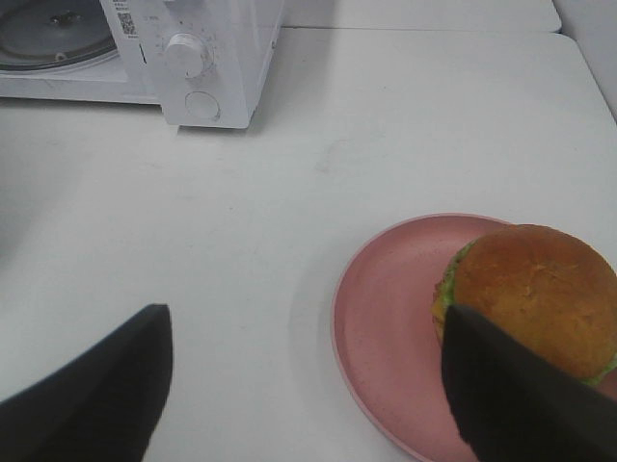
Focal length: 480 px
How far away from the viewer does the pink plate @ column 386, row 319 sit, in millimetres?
370 mm
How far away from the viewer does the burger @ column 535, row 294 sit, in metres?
0.274 m
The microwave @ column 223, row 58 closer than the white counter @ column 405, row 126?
yep
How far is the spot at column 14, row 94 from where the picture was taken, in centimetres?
55.3 cm
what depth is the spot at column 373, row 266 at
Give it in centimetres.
39.3 cm
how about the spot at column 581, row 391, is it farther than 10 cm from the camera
nope
